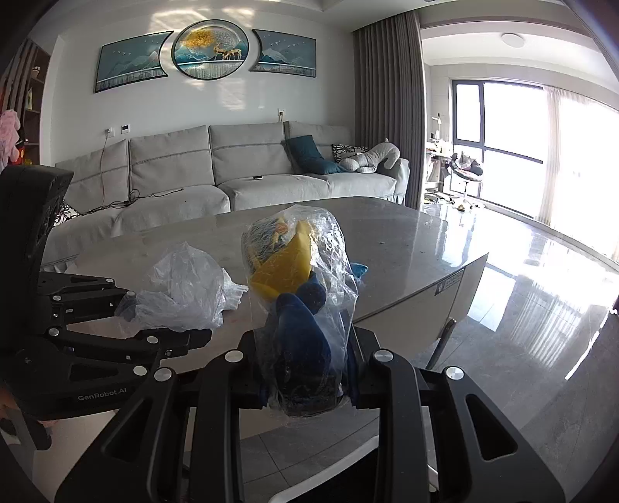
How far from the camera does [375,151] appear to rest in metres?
1.997

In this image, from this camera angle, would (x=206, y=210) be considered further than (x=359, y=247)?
Yes

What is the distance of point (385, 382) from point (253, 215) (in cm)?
76.0

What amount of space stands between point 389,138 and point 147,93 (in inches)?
95.41

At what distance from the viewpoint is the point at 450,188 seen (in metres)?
3.240

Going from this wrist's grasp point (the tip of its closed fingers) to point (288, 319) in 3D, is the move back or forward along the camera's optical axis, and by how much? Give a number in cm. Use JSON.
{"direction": "back", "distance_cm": 4.7}

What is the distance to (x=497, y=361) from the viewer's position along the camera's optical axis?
23.71 inches

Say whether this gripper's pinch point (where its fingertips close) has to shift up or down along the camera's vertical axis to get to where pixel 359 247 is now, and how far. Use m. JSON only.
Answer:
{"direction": "up", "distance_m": 0.051}

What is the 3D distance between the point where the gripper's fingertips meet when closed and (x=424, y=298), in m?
0.341

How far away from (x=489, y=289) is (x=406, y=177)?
4.433 ft

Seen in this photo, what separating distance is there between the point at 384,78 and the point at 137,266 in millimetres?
2742

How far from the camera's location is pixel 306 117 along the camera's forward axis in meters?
2.228

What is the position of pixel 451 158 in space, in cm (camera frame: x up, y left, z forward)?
(137.1, -203.8, 274.8)

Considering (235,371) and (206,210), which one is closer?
(235,371)

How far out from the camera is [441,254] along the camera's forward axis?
0.497m

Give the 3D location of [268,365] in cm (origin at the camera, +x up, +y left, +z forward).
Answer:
(-3.9, 1.4, 7.7)

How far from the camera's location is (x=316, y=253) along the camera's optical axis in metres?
0.106

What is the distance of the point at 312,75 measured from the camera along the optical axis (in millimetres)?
2043

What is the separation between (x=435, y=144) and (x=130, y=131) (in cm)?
364.9

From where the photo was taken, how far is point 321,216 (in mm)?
132

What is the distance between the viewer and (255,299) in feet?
0.327

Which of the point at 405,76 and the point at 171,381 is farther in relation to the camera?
the point at 405,76

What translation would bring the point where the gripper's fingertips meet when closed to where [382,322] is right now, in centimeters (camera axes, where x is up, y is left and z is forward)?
(-7.1, -11.4, 22.2)

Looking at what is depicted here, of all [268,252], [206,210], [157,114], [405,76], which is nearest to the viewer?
[268,252]

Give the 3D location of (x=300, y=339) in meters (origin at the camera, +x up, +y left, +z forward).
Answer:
(-0.029, 0.003, 0.077)

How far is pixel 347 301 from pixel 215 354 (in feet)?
0.754

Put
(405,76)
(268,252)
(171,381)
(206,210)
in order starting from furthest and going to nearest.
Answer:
(405,76) > (206,210) > (268,252) > (171,381)
